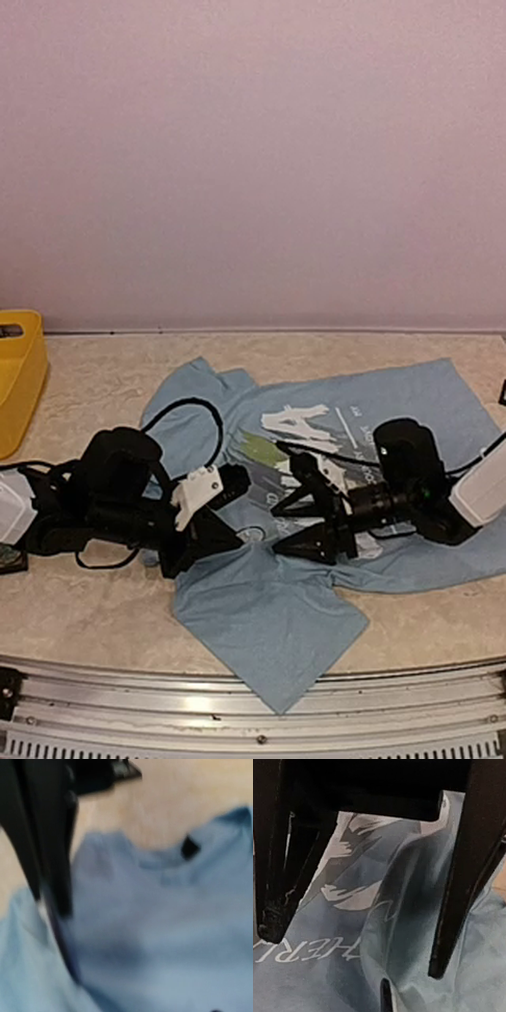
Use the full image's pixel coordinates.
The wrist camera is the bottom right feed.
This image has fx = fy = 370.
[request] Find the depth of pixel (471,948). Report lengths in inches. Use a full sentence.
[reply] Pixel (471,948) appears at a camera distance of 7.4 in.
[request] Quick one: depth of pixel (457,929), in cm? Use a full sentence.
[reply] The range from the camera to pixel (457,929) is 10.9 cm.
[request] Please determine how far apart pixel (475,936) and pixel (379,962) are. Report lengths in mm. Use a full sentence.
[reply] The real-world distance between pixel (475,936) and pixel (379,962) is approximately 54 mm.
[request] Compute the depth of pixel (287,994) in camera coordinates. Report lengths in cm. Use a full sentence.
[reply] In this image, the depth of pixel (287,994) is roughly 17.3 cm.
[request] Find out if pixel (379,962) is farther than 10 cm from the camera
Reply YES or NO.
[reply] YES
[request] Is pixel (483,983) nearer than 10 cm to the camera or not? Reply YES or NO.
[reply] NO
